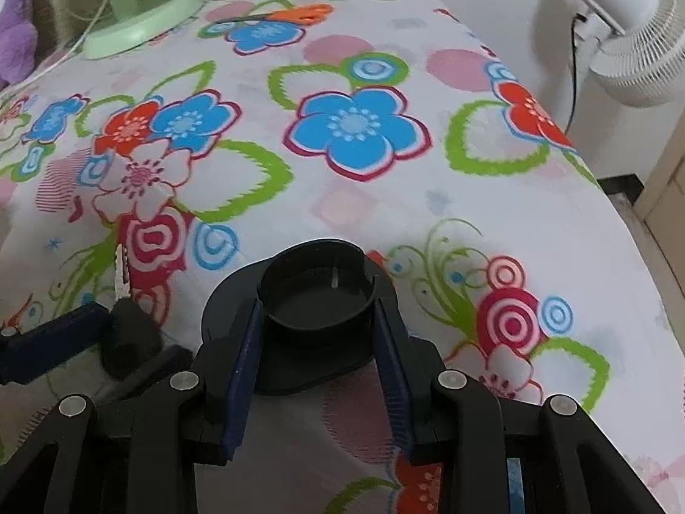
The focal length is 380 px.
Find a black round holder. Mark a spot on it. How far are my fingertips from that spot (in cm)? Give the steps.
Where the fingertips would meet: at (319, 317), depth ≈ 12.9 cm
Black round holder: at (318, 290), depth ≈ 13.0 cm
Forward = object depth − fingertip depth = 13.0 − 12.9 = 0.1 cm
Right of the fingertips ≈ 0.0 cm
Down from the fingertips ≈ -1.0 cm
Distance = √(forward² + right² + down²) = √(0.1² + 0.0² + (-1.0)²) = 1.0 cm
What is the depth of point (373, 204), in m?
0.171
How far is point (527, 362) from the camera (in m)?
0.114
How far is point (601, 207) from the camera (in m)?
0.150
